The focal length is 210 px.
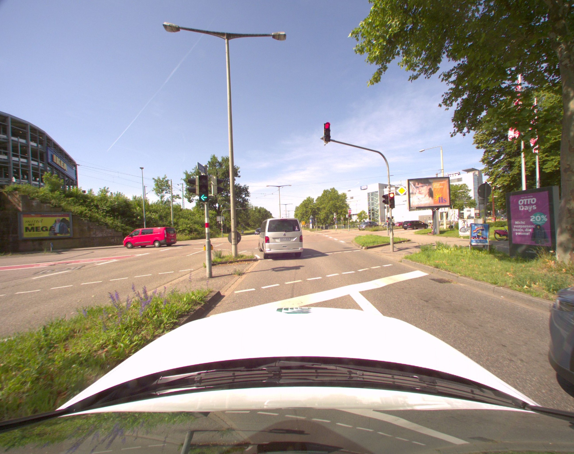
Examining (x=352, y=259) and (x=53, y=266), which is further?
(x=53, y=266)

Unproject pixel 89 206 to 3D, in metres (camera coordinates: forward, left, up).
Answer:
(28.12, 26.39, 2.52)

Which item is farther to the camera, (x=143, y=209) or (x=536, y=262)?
(x=143, y=209)

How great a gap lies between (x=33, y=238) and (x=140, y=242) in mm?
13001

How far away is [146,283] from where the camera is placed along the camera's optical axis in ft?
21.4

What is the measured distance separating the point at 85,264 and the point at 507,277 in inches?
695

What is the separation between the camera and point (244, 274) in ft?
23.4

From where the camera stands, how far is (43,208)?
23.7 metres

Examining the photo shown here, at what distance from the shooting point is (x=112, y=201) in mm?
29290

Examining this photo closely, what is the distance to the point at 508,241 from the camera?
795cm

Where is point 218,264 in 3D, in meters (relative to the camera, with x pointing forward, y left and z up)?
(8.99, 3.03, -1.59)

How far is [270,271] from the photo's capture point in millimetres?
7333

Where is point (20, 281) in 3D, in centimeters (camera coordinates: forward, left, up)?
(793, 1000, -205)

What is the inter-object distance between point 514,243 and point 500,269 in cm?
326

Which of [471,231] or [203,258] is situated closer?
[471,231]

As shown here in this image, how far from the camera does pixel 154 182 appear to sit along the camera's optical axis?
3983 cm

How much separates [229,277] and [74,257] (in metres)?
16.6

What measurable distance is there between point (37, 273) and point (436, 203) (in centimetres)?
2724

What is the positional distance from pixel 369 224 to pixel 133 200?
44.0 metres

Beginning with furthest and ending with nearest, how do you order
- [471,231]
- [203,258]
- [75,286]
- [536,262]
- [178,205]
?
1. [178,205]
2. [203,258]
3. [471,231]
4. [75,286]
5. [536,262]

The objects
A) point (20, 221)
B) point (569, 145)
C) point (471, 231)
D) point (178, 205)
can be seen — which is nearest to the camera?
point (569, 145)

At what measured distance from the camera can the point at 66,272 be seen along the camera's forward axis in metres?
9.72

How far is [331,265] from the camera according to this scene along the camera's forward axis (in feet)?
27.2
